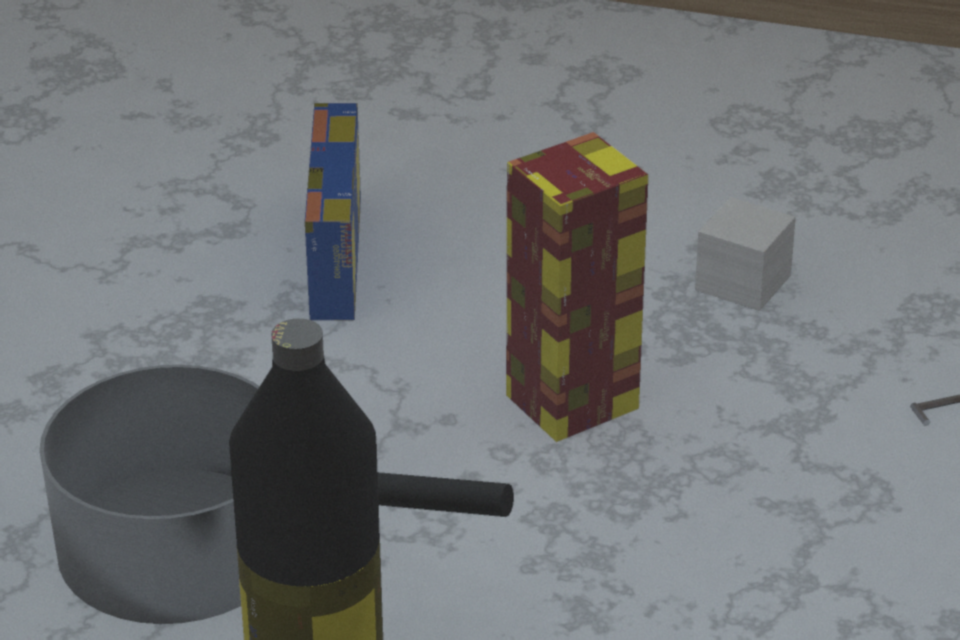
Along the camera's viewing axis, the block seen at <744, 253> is 6.7 feet out.
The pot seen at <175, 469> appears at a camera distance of 6.2 feet.
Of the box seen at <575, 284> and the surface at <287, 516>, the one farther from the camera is the box seen at <575, 284>.
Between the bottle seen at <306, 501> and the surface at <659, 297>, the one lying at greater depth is the surface at <659, 297>.
